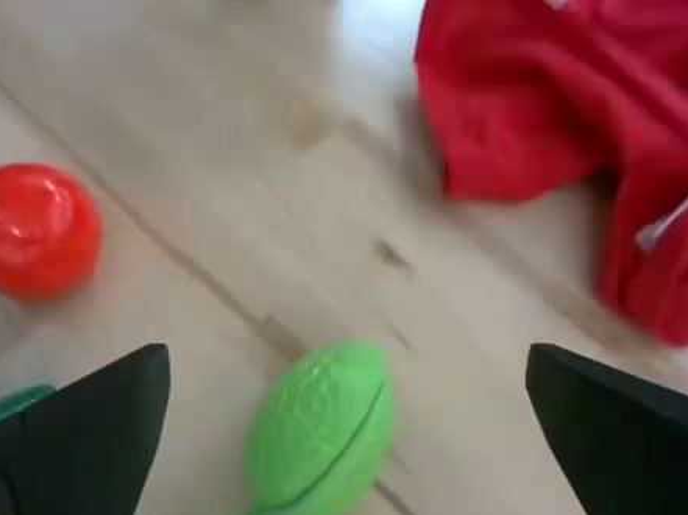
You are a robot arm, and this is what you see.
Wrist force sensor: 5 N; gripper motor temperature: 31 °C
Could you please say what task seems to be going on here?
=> The open gripper may be getting ready to pick up the green object, though a single photo can't confirm that.
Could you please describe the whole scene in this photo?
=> The photo looks down at a pale wooden surface with visible grain and knots. A bright green rounded object lies near the bottom, a shiny red-orange round object is at the left, and a red cloth is at the upper right. Two dark gripper fingers reach in from the lower left and right, and a bit of dark green shows near the left one.
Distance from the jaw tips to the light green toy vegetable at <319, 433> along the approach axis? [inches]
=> It's 1.7 inches.
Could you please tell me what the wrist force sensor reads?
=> The wrist force sensor reads 5 N.
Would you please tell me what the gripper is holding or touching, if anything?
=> The gripper does not appear to be holding anything.
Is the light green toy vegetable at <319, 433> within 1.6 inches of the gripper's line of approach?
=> Nope.
